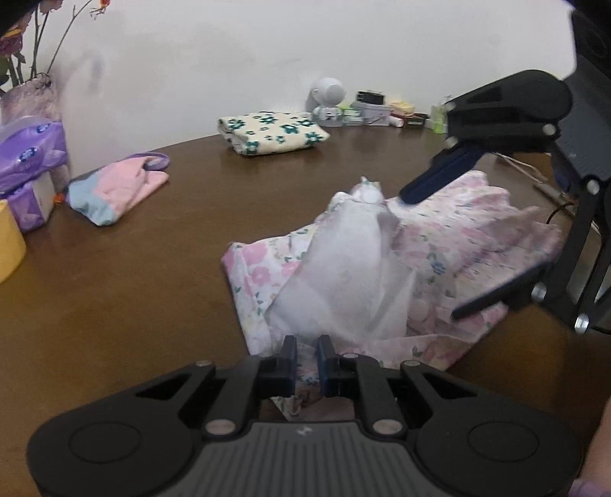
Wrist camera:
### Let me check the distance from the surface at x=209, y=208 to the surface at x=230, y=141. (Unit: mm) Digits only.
239

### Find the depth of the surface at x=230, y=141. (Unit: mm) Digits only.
466

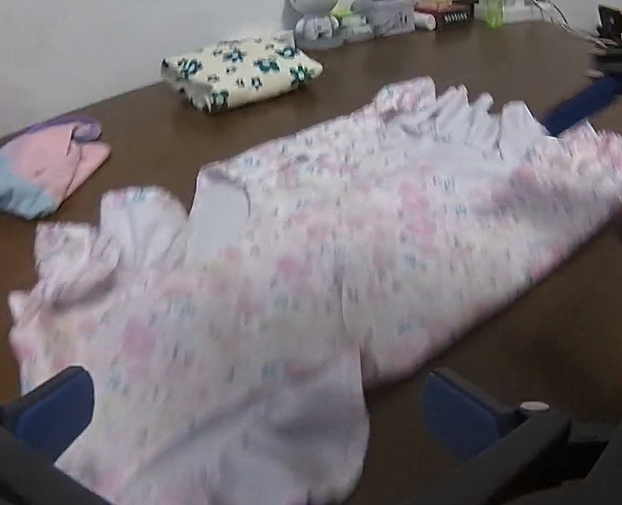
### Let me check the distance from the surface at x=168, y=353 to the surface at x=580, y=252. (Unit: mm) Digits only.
285

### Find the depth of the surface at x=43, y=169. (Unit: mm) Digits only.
449

